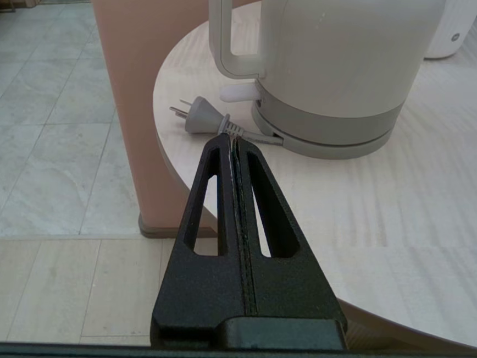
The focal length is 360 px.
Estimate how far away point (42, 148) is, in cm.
146.4
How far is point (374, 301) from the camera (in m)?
0.234
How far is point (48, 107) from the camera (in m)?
1.660
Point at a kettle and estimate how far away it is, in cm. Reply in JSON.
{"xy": [351, 15], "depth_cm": 24.8}
